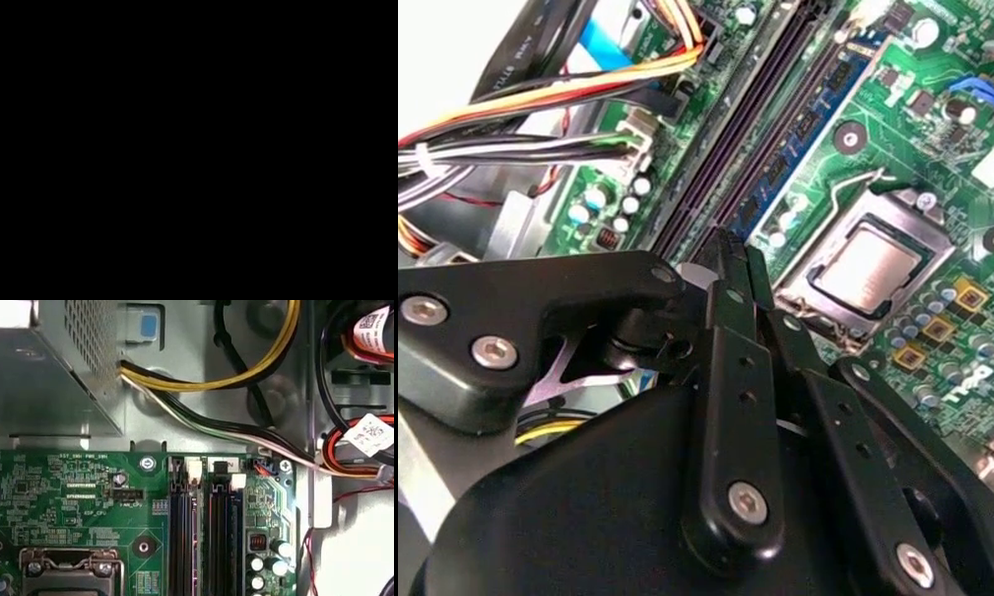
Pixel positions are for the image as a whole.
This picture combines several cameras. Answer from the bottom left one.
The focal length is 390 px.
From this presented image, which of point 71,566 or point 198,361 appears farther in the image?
point 198,361

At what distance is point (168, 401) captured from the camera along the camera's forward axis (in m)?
0.198

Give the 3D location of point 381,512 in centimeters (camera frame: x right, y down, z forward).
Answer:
(10.7, 3.8, 22.9)

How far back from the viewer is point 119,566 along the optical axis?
0.644 feet

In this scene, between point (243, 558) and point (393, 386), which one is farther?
point (393, 386)

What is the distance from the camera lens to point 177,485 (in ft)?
0.661

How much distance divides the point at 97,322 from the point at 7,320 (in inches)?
2.67

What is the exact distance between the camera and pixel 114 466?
203 millimetres

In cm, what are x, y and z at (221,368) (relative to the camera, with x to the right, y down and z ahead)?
(1.3, -4.4, 22.3)

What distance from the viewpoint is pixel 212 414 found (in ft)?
0.721

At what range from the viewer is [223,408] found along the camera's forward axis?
0.725ft

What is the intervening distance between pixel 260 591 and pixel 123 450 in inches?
4.04

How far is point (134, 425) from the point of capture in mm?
215

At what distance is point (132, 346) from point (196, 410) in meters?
0.051

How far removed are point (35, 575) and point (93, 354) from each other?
128mm

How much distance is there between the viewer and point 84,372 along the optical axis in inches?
4.12

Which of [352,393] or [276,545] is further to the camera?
[352,393]
